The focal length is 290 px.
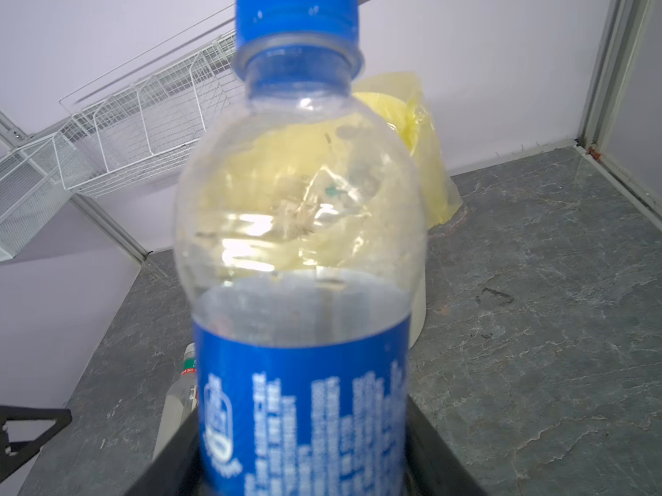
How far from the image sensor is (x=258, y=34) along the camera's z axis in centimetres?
6.0

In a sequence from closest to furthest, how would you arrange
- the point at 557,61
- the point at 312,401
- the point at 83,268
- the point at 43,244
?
the point at 312,401, the point at 557,61, the point at 43,244, the point at 83,268

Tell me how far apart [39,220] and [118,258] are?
1.030 feet

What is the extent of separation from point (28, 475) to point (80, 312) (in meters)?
0.314

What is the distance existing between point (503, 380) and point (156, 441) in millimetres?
551

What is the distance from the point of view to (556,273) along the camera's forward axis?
1.544ft

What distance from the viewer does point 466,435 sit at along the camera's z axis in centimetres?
38.0

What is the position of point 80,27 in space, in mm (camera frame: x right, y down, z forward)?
(-463, -380, 484)

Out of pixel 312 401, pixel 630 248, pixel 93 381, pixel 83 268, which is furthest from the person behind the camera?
pixel 83 268

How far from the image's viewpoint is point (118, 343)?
66.9 cm

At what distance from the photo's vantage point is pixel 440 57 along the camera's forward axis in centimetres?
54.9

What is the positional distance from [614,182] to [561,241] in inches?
6.16

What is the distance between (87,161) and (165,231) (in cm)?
26.8

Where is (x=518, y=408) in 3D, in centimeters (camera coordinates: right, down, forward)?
(22.4, 18.1, 38.2)

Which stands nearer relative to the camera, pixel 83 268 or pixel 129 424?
pixel 129 424

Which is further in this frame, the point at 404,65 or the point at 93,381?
the point at 93,381

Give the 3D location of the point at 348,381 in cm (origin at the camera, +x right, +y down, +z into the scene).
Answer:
(0.3, 2.5, 5.9)

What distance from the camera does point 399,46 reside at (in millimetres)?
533

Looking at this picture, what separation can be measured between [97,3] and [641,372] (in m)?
0.936

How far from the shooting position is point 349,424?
0.060m

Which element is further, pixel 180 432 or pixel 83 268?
pixel 83 268

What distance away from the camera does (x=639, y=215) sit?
0.491 meters

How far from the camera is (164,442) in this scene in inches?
18.49
